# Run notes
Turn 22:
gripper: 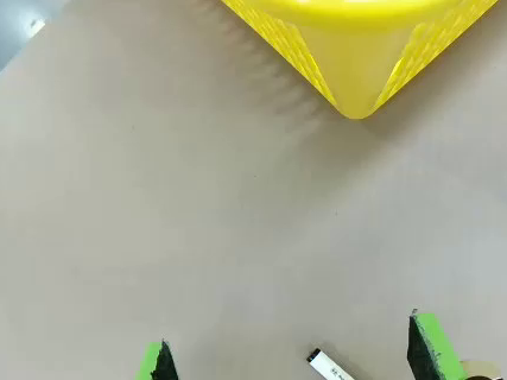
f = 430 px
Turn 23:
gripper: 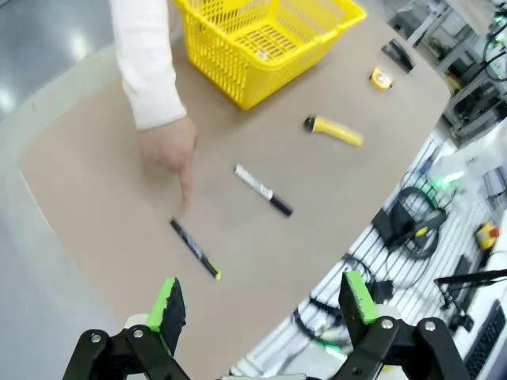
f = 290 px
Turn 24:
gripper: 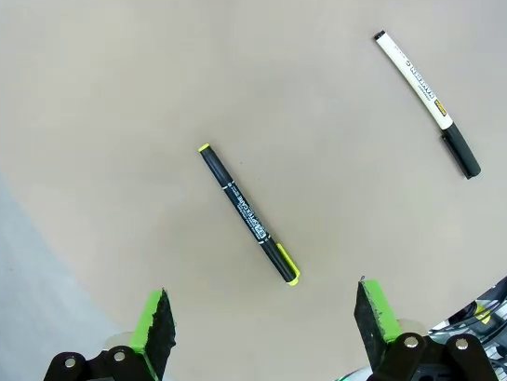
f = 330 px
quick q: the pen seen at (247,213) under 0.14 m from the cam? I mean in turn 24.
No
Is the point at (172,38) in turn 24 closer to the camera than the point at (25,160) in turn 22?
Yes
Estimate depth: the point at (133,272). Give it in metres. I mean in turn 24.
0.286
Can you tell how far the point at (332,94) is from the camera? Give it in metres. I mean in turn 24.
0.235
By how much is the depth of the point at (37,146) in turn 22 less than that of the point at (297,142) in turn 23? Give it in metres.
0.292
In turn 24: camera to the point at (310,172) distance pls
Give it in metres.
0.252
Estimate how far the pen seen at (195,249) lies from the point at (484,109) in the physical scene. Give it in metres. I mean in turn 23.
2.986
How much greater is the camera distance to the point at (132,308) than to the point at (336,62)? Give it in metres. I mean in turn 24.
0.071
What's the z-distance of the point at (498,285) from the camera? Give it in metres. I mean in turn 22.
0.216
